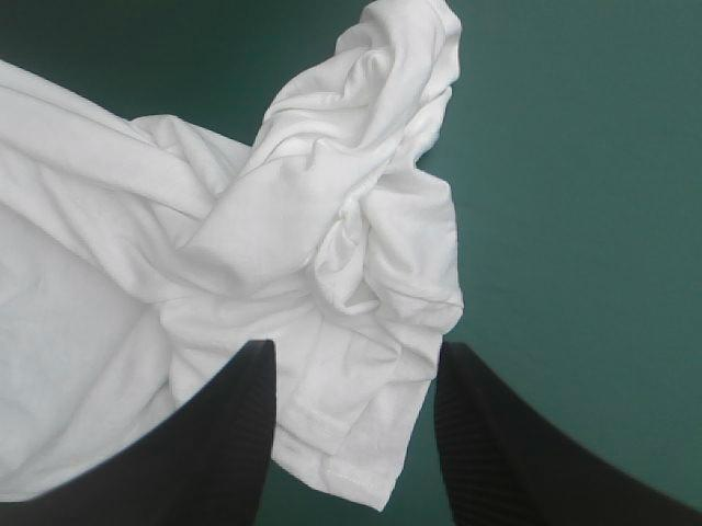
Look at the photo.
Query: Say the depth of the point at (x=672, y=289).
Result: Approximately 30.7cm.
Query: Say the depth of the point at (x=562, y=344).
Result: Approximately 30.6cm.
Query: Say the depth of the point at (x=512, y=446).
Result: Approximately 7.8cm.
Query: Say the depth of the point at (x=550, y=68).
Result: Approximately 31.6cm.
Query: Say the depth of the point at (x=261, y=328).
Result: Approximately 30.8cm.
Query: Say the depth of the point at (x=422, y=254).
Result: Approximately 30.2cm.
